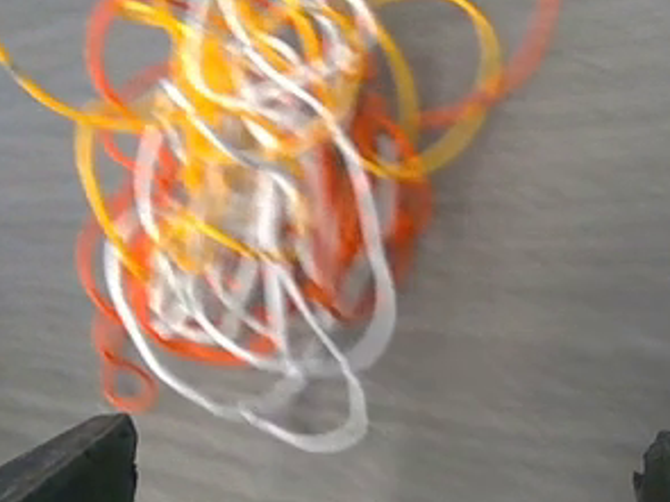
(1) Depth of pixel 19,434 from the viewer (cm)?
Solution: 31cm.
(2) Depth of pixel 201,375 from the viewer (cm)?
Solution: 26cm.
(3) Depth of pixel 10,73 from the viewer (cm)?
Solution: 39cm.
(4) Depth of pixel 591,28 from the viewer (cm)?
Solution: 21cm.
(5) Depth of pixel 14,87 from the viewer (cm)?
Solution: 39cm.
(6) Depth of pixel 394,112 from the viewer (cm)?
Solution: 24cm.
